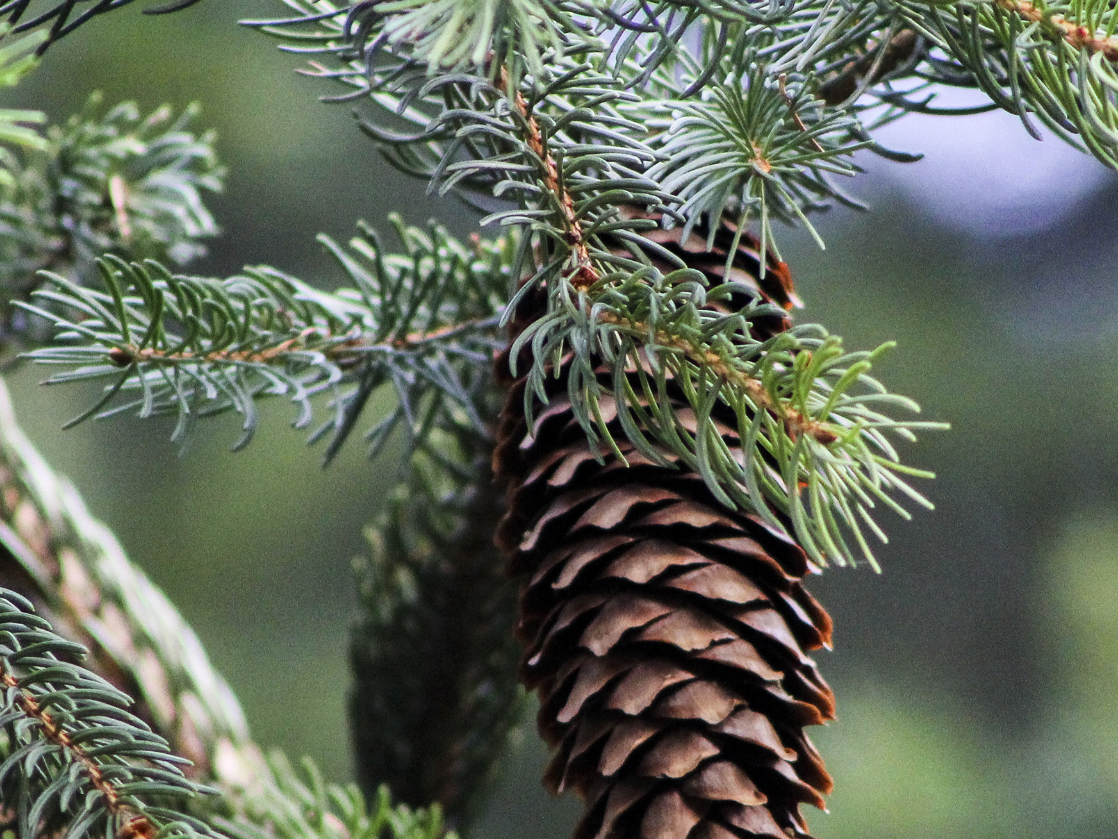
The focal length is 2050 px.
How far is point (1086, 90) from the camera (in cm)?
27.6
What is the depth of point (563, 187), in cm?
29.5
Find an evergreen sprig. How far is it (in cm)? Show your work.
Position in the image: (289, 335)
Edges: (33, 350), (496, 320)
Span in the image = sqrt((496 - 33)^2 + (350 - 320)^2) = 464 px
True span ≈ 7.8 cm
Depth = focal length * true span / span in the image = 2050 * 7.8 / 464 = 34.5 cm
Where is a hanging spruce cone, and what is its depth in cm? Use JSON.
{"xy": [671, 656], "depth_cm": 30.1}
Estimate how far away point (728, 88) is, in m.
0.29
